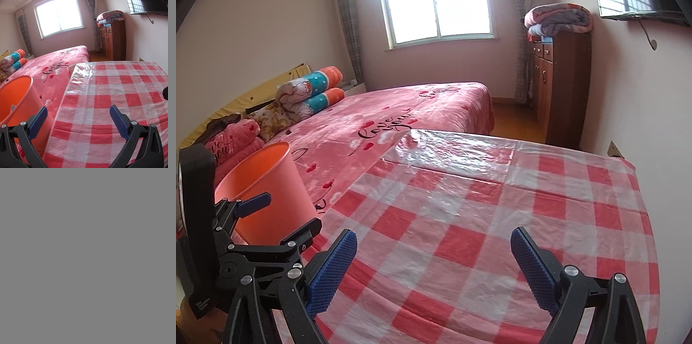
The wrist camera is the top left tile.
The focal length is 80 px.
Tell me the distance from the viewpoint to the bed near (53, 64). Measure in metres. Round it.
About 0.84 m from the camera.
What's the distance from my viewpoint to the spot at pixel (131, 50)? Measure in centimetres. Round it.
Its depth is about 115 cm.
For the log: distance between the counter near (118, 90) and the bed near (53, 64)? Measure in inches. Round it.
Looks like 30 in.
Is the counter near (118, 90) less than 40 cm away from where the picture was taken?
Yep.
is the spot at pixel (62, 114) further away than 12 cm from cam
Yep.
